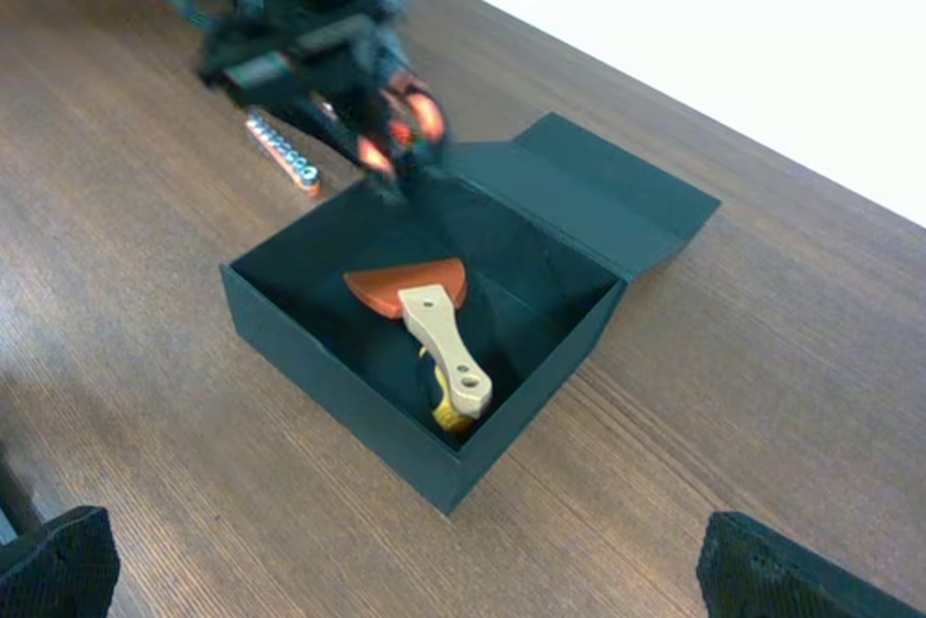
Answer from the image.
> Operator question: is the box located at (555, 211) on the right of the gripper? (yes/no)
yes
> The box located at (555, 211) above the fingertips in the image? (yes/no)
Yes.
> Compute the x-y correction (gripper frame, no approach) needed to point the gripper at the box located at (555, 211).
112mm right, then 48mm down.
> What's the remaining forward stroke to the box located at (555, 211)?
Roughly 389mm.
